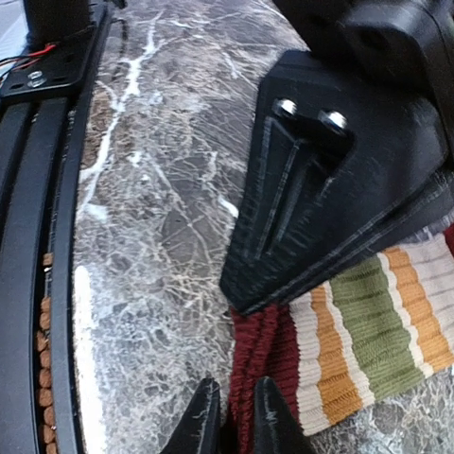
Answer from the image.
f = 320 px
Seen in this image, does the black edge rail at 17,292 lie right or left of the gripper?
left

For the bundled striped sock at 417,307 to end up at the black edge rail at 17,292, does it shift right or left?
left

Is a 4 inches forward movement of the gripper going to undershoot the black edge rail at 17,292 with the fingertips? Yes or no?
no

